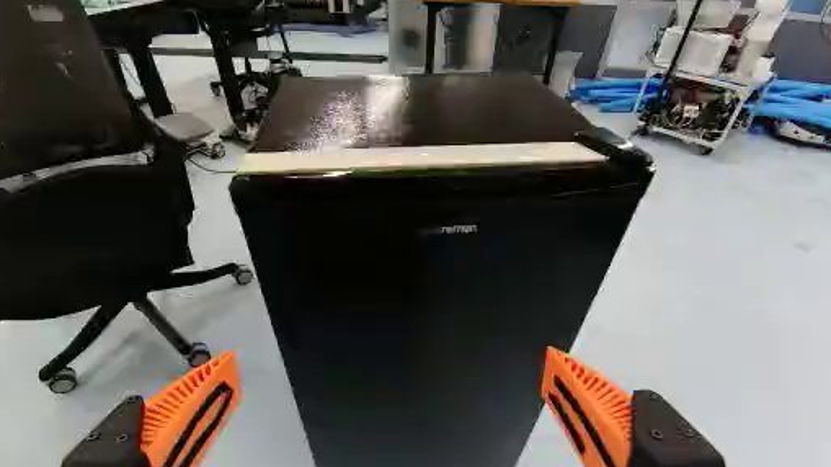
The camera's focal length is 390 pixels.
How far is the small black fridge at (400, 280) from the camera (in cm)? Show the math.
Real span ≈ 44.6 cm
Edge pixels: (260, 283), (603, 278)
Apparent span = √((603 - 260)² + (283 - 278)²) = 343 px
Depth = focal length × real span / apparent span = 390 × 44.6 / 343 = 50.7 cm
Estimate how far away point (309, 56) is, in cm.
422.3
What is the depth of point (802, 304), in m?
1.353
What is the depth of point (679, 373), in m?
1.133
